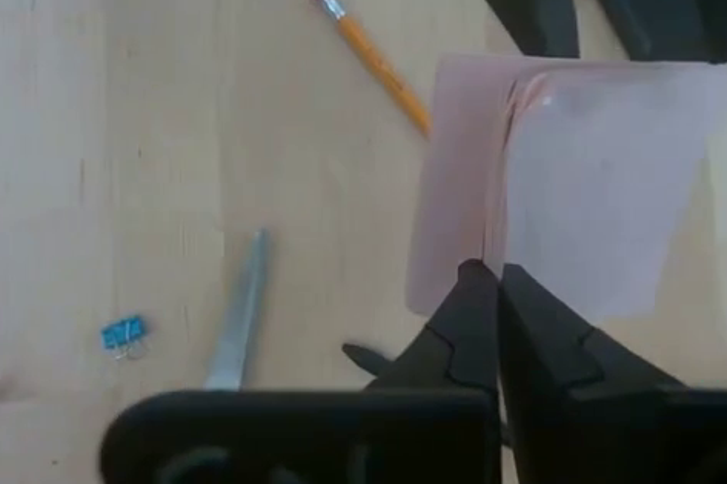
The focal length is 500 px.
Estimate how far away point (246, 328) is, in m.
0.233
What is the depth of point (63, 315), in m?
0.214
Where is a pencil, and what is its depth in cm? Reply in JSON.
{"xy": [349, 28], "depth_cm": 25.2}
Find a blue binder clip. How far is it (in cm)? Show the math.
Location: (123, 334)
Edges: (120, 320), (130, 359)
Size in the image = √((130 - 120)² + (359 - 320)²) = 40 px
True size ≈ 1.8 cm
Distance from the camera = focal length · true size / size in the image = 500 · 1.8 / 40 = 22.5 cm
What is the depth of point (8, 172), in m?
0.212
